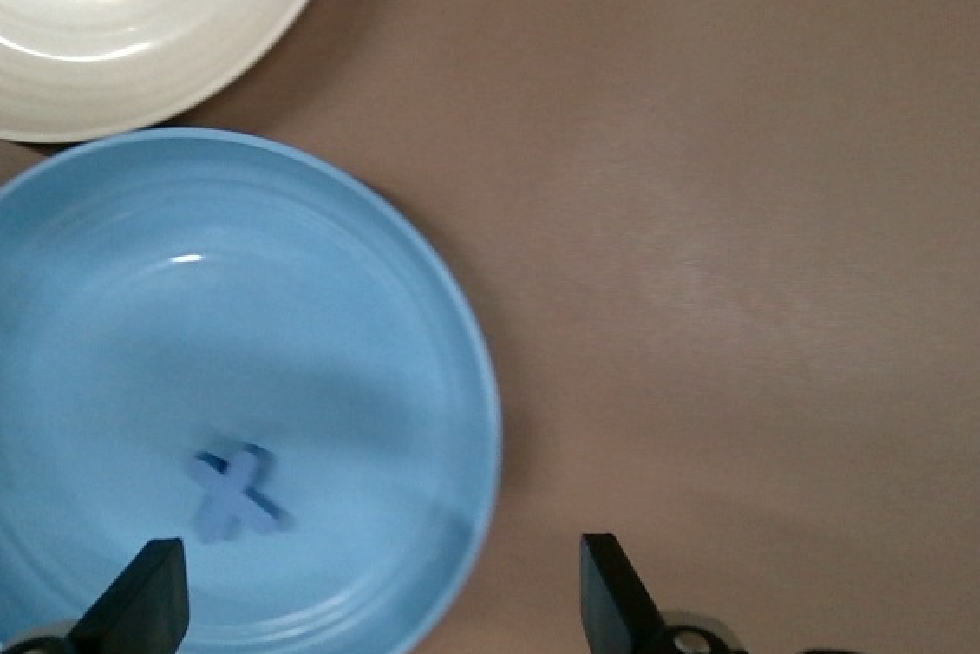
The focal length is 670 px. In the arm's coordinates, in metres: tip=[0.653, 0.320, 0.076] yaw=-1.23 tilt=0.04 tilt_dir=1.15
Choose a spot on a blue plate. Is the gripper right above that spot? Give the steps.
Blue plate: at (176, 307)
Where the gripper would land: (402, 453)
Offset right in the image ≈ -0.079 m
Offset up in the image ≈ 0.052 m
Image right, in the arm's axes = (cos(yaw), sin(yaw)) = (cos(-1.23), sin(-1.23)) = (0.334, -0.942)
Image up, in the arm's axes = (-sin(yaw), cos(yaw)) = (0.942, 0.334)
Move = offset right × image right + offset up × image up = -0.079 × (0.334, -0.942) + 0.052 × (0.942, 0.334) = (0.023, 0.092) m
Target = tip + move = (0.653, 0.320) + (0.023, 0.092) = (0.676, 0.412) m
Distance to move = √(0.023² + 0.092²) = 0.095 m
Lined up (within 0.02 m)? 0.095 ≥ 0.02, so no
